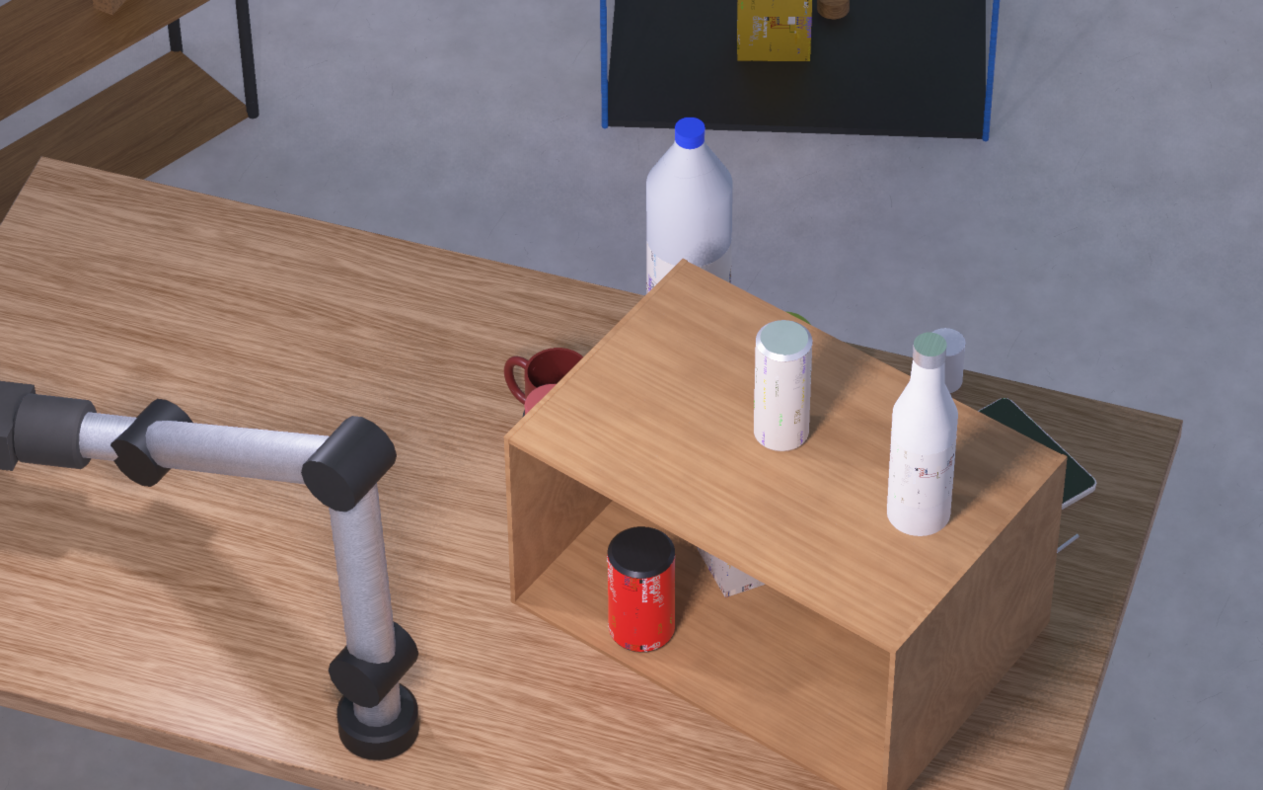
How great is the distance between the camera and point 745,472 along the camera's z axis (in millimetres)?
3994

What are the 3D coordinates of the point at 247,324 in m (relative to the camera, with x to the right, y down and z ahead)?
(-0.409, -0.075, 4.470)

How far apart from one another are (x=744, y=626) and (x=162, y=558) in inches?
23.44

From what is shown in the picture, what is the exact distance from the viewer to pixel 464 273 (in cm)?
451.9

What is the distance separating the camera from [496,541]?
13.987 ft

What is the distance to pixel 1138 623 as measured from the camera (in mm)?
5141

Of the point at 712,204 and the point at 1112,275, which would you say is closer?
the point at 712,204

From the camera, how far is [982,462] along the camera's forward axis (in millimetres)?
4000

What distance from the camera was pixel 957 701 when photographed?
13.314 ft

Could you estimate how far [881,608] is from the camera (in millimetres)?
3880

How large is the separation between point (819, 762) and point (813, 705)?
70mm

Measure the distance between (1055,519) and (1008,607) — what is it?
0.096 m

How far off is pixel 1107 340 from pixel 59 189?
1518mm

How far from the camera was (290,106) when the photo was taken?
576.6cm

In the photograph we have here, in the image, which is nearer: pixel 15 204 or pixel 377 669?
pixel 377 669

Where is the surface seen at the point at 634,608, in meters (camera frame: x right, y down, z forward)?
(0.003, 0.209, 4.104)

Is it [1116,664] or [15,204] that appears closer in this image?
[15,204]
